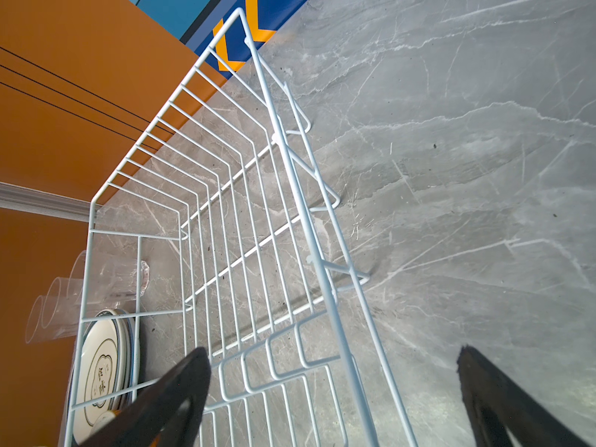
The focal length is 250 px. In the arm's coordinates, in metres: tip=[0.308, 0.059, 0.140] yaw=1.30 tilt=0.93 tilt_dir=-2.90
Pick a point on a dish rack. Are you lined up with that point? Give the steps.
Dish rack: at (248, 202)
Where the gripper would land if it went straight down: (420, 328)
Error right in the picture ≈ -0.215 m
Error up in the picture ≈ 0.142 m
Picture right, in the arm's axes = (cos(yaw), sin(yaw)) = (cos(1.30), sin(1.30)) = (0.267, 0.964)
Picture up, in the arm's axes = (-sin(yaw), cos(yaw)) = (-0.964, 0.267)
Move = error right × picture right + error up × picture up = -0.215 × (0.267, 0.964) + 0.142 × (-0.964, 0.267) = (-0.194, -0.169) m
New position = tip + move = (0.308, 0.059) + (-0.194, -0.169) = (0.114, -0.110) m
Distance to move = √((-0.194)² + (-0.169)²) = 0.257 m
Lined up (within 0.02 m)? 0.257 ≥ 0.02, so no
